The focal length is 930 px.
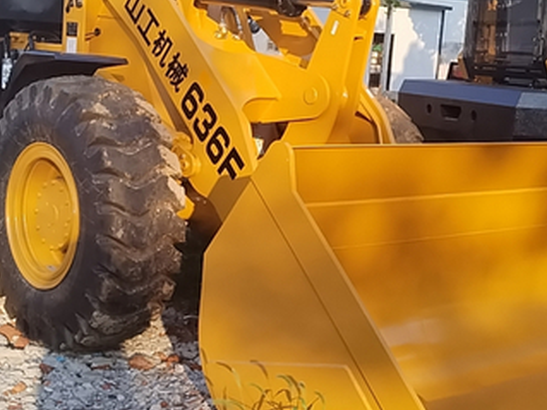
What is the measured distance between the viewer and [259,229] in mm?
3230

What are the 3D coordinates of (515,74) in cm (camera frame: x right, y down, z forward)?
(171, -92, 653)

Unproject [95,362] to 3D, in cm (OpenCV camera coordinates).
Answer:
(-80, 70, 422)

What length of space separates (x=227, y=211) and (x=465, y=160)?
1092 millimetres

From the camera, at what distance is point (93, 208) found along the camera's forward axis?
13.1ft

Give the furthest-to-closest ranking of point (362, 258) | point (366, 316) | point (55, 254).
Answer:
1. point (55, 254)
2. point (362, 258)
3. point (366, 316)

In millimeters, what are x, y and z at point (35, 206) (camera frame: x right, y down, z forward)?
(-1161, 7, 4549)

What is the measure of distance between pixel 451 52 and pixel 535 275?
18.1 meters

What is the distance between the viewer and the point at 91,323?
4.05m

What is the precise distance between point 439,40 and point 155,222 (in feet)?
57.4

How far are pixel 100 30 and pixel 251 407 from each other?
257 centimetres

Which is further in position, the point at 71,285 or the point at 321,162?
the point at 71,285

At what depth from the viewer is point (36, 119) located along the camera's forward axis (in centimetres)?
435

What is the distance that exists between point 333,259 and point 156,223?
119 cm

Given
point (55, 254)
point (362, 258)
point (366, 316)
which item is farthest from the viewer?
point (55, 254)

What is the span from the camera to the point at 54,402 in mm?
3810

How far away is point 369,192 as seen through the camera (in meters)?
3.65

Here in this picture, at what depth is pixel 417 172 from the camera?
3.75 meters

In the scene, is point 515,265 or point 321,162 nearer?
point 321,162

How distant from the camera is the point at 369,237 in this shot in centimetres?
376

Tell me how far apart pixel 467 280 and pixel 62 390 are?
5.90 ft

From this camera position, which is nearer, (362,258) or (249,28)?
(362,258)

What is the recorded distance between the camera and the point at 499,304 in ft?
13.7
